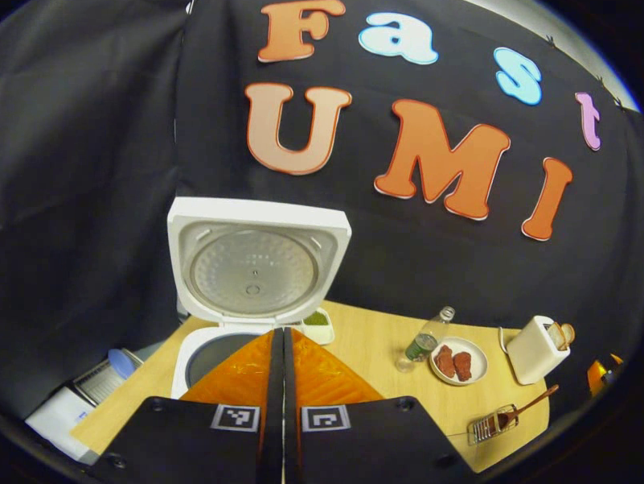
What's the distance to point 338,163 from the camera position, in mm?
around 690 millimeters
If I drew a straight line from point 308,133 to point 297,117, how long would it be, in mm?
around 64 millimeters
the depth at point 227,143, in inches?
around 29.5 inches
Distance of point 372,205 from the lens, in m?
around 0.724 meters
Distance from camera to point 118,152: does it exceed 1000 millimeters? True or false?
false
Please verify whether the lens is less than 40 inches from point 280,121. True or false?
true
